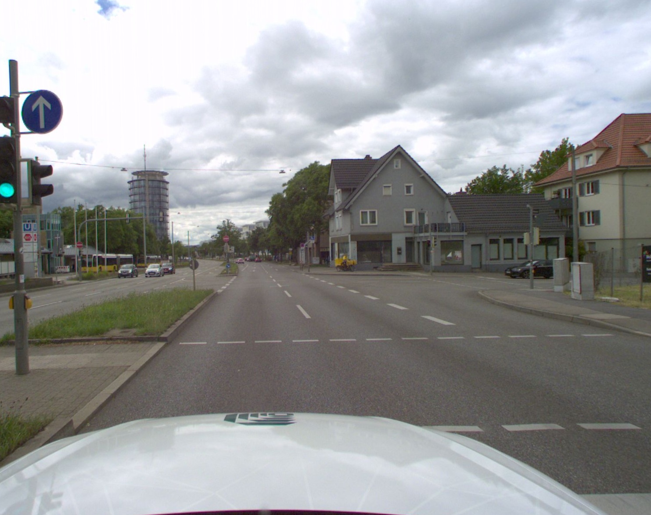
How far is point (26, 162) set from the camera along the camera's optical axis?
16.9 feet

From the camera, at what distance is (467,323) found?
10.5m

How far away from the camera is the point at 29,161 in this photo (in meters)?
5.09

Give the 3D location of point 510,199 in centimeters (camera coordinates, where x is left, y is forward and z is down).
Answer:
(-1700, 4389, -545)

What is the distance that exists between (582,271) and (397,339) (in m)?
8.88

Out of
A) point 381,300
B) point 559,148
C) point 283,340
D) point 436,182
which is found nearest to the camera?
point 283,340

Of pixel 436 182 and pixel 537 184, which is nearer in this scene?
pixel 436 182

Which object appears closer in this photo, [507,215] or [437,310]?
[437,310]

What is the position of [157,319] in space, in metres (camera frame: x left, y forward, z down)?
(3.56, 8.54, 1.30)

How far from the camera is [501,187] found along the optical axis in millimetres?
51332

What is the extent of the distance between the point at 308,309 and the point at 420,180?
1331 inches

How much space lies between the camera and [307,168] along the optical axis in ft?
203

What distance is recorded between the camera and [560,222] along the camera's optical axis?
42032 mm

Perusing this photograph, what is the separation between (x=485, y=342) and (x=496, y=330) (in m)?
1.39

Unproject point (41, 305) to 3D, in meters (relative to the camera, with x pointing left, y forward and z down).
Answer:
(11.21, 15.21, 1.89)

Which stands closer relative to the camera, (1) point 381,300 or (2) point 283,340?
(2) point 283,340

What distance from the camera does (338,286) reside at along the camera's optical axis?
903 inches

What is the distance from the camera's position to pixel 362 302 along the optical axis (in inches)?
589

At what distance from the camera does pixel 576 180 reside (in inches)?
1631

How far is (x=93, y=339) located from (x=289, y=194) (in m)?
52.7

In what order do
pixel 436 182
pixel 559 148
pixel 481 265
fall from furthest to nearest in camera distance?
pixel 559 148
pixel 436 182
pixel 481 265

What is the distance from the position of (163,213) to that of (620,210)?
41239 millimetres

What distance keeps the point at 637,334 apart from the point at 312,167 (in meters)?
54.1
